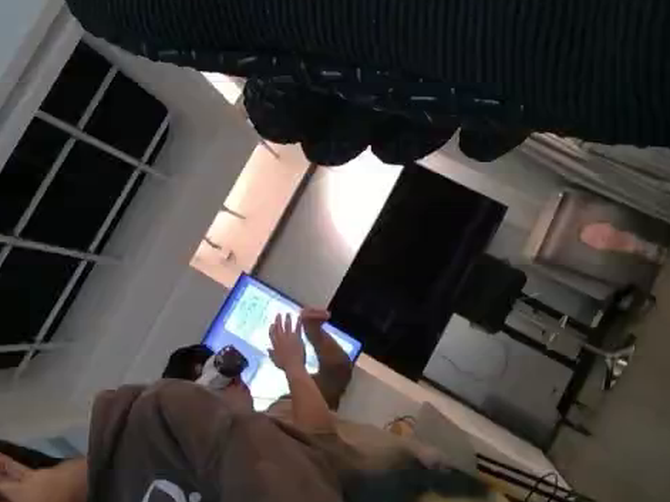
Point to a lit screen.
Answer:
[251, 312]

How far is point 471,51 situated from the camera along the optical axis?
6.5cm

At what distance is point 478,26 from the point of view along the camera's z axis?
6.3 centimetres

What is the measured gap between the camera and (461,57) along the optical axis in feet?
0.22

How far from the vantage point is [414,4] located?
0.07 meters

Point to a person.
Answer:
(168, 491)

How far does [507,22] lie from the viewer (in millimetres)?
62
